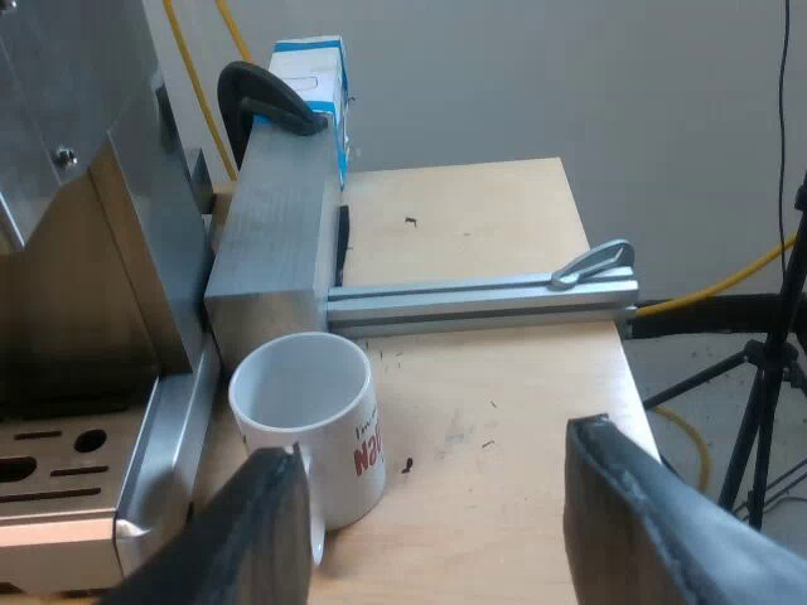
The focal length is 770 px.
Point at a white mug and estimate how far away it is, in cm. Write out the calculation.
Position in the image: (304, 391)
Endpoints: (271, 341), (370, 509)
Size in the image = √((370 − 271)² + (509 − 341)²) = 195 px
True size ≈ 12.1 cm
Depth = focal length × true size / size in the image = 770 × 12.1 / 195 = 47.8 cm
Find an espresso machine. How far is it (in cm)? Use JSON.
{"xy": [110, 356], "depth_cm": 50.1}
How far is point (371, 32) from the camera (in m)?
1.272
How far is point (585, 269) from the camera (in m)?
0.601
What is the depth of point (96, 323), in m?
0.483
